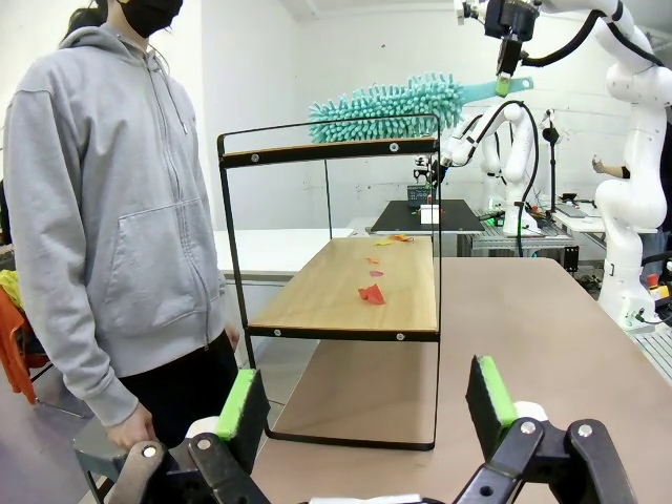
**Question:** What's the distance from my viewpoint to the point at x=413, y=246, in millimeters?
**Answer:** 661

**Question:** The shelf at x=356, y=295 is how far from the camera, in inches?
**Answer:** 17.9

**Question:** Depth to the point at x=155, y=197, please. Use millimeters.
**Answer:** 564

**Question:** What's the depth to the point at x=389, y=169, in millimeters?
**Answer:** 3519

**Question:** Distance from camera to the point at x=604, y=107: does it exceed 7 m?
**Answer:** no

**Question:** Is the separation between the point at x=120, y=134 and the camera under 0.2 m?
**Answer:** no

